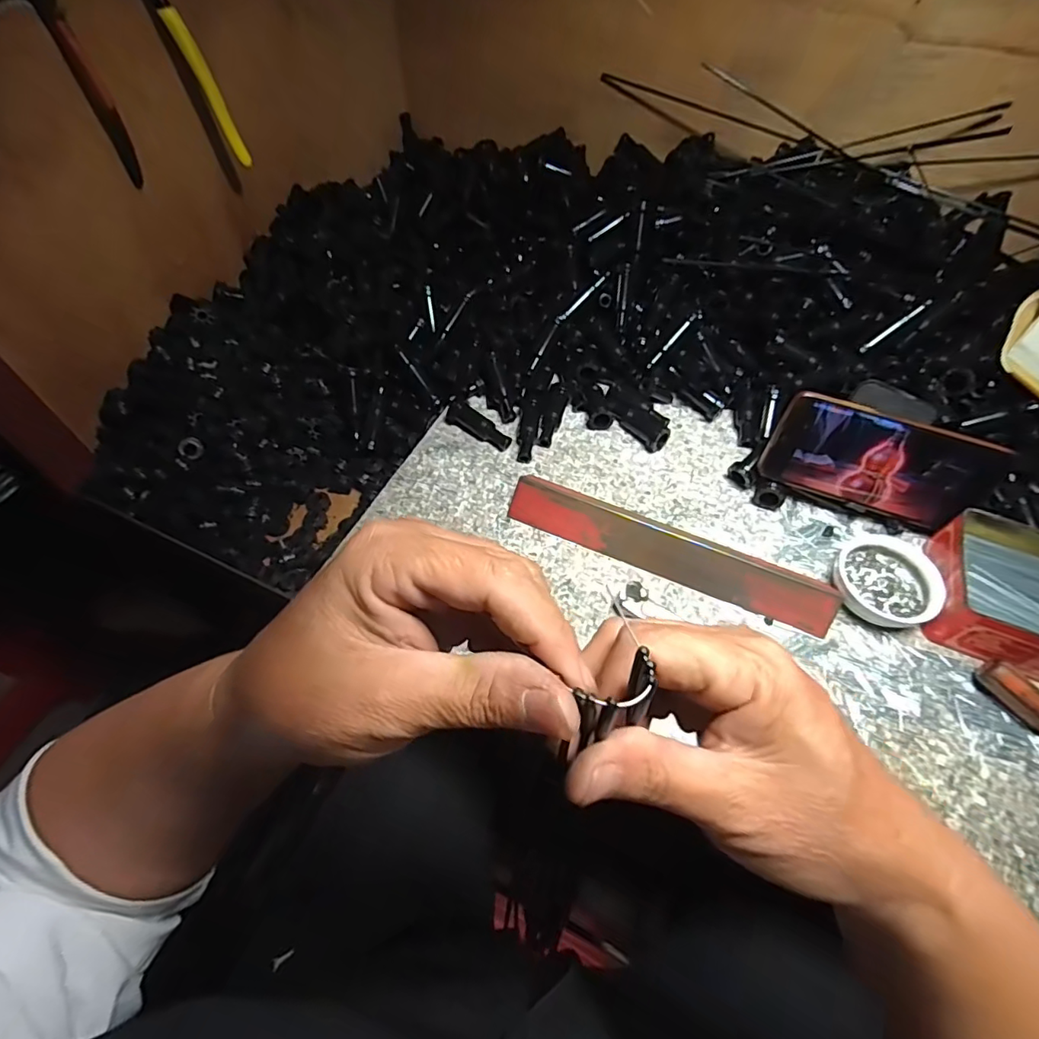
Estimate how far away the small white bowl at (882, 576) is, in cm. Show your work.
Edges: (832, 581), (944, 581)
Actual size across the view ~ 8.6 cm
Size in the image = 944 - 832 = 112 px
Focal length ~ 540 px
Depth = focal length * actual size / size in the image = 540 * 8.6 / 112 = 41.5 cm
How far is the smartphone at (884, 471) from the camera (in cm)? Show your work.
Edges: (774, 429), (987, 496)
Actual size across the view ~ 17.9 cm
Size in the image = sqrt((987 - 774)**2 + (496 - 429)**2) = 223 px
Depth = focal length * actual size / size in the image = 540 * 17.9 / 223 = 43.3 cm
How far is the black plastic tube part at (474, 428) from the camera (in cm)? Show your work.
Edges: (447, 407), (511, 442)
Actual size across the view ~ 6.8 cm
Size in the image = sqrt((511 - 447)**2 + (442 - 407)**2) = 73 px
Depth = focal length * actual size / size in the image = 540 * 6.8 / 73 = 50.3 cm
